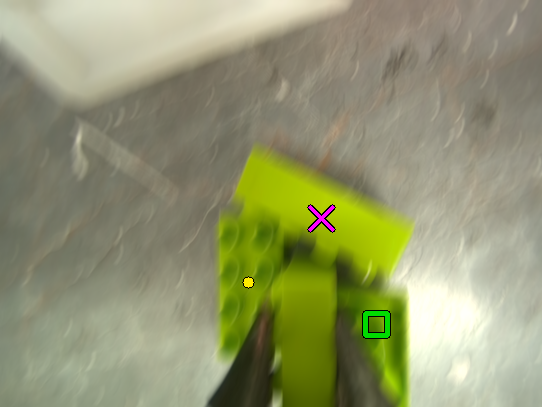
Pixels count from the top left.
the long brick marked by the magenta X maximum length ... 2.5 in.
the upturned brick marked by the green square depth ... 3.8 in.
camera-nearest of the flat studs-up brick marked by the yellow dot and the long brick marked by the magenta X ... The long brick.
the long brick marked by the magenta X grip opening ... 0.8 in.
